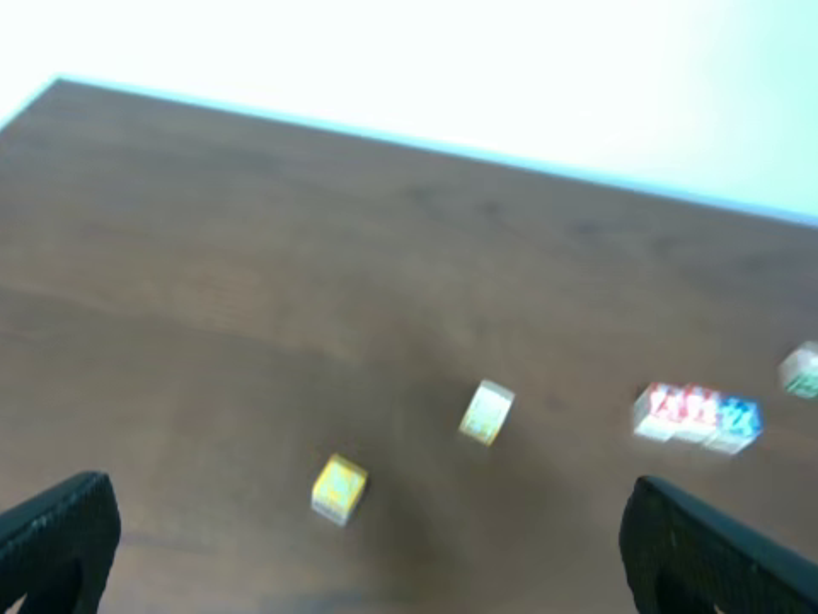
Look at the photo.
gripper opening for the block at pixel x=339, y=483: 0.03 m
